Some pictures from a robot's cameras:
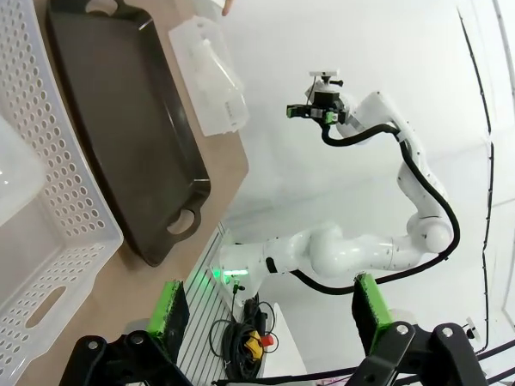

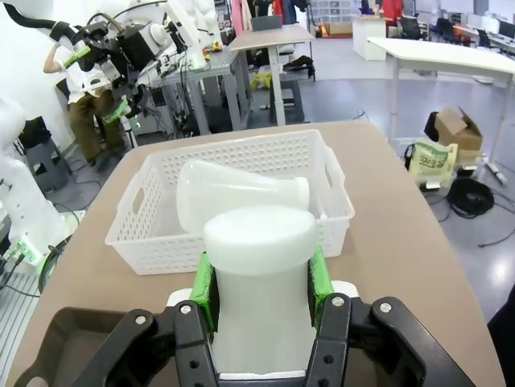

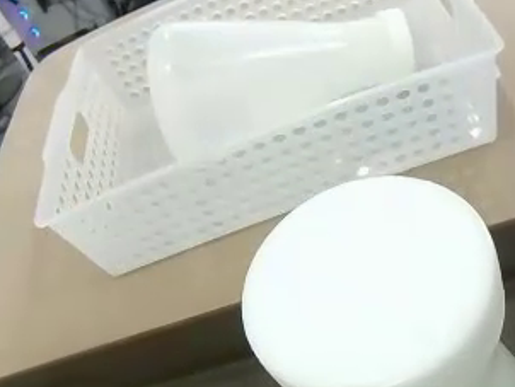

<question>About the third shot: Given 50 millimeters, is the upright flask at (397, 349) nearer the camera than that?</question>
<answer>No.</answer>
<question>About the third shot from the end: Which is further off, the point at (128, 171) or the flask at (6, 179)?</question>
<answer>The point at (128, 171).</answer>
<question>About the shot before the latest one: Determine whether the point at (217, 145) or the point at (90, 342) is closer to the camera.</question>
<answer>The point at (90, 342).</answer>
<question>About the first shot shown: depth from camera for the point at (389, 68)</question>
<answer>1409 millimeters.</answer>
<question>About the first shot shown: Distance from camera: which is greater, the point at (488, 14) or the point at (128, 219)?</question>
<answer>The point at (488, 14).</answer>
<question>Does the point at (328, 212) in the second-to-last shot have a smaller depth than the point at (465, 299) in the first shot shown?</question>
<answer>Yes.</answer>
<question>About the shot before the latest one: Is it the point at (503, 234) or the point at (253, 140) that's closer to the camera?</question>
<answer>The point at (253, 140).</answer>
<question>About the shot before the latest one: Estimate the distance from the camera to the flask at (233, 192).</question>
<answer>376 millimeters.</answer>
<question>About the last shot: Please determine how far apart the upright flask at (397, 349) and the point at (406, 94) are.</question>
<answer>249 millimeters.</answer>
